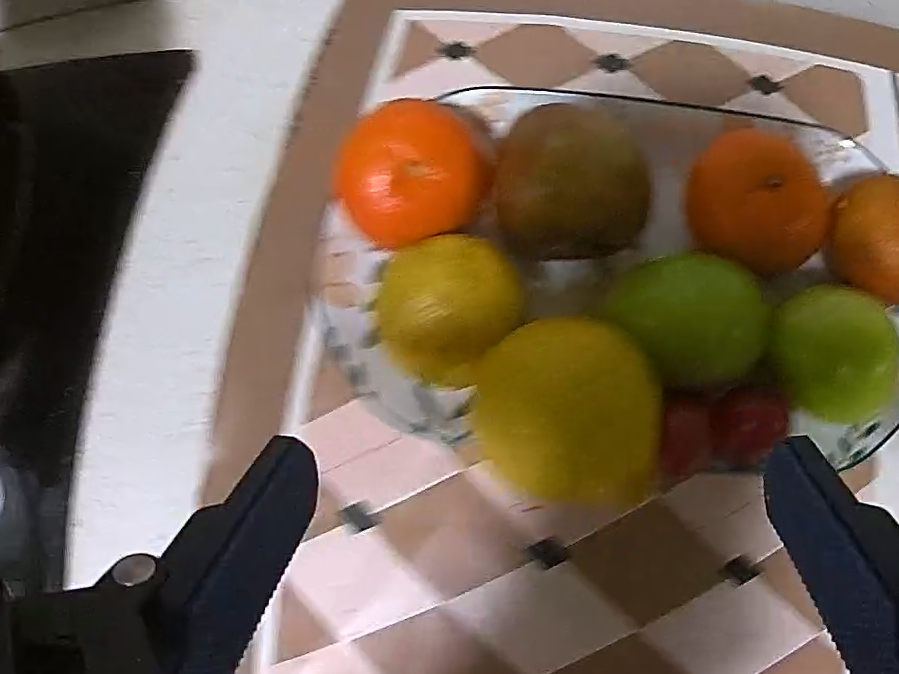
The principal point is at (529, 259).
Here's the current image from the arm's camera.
In m, what is the displacement from the camera's optical center to the big lemon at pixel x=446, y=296? Use the axes x right, y down, z forward.
Answer:
(-0.032, 0.009, 0.212)
